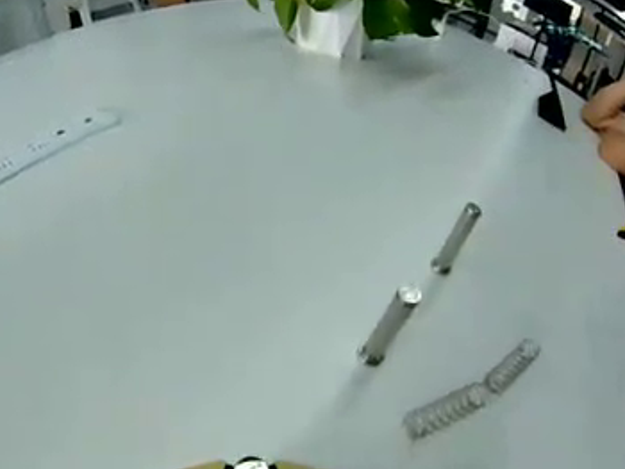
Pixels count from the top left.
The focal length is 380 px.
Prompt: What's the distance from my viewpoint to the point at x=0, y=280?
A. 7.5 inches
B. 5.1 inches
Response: A

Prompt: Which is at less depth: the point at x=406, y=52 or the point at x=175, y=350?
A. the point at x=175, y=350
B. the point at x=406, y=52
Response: A

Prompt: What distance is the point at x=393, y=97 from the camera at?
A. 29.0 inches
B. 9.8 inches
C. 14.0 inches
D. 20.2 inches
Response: D

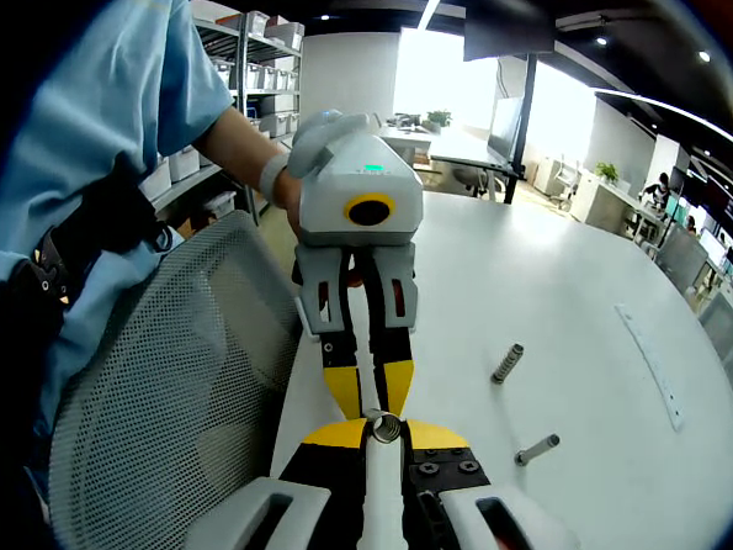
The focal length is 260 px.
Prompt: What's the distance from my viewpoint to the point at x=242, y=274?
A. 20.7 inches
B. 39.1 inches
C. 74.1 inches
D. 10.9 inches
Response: D

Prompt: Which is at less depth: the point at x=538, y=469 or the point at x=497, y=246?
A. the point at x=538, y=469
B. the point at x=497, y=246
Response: A

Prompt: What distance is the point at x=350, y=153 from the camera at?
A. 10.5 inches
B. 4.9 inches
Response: B

